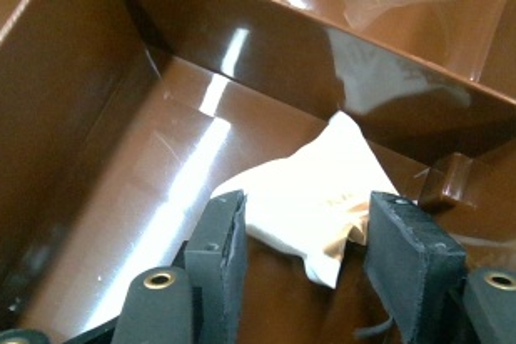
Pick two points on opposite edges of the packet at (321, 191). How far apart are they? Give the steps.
True size ≈ 4.2 cm
Endpoints: (269, 244), (368, 145)
Apparent size = sqrt((368 - 269)^2 + (244 - 145)^2) = 140 px
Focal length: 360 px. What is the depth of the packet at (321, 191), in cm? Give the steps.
Distance = focal length * true size / apparent size = 360 * 4.2 / 140 = 10.8 cm
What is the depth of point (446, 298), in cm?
6.7
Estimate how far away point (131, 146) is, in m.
0.127
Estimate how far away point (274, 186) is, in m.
0.103
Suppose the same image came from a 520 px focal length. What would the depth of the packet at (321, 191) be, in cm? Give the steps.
Distance = focal length * true size / apparent size = 520 * 4.2 / 140 = 15.6 cm
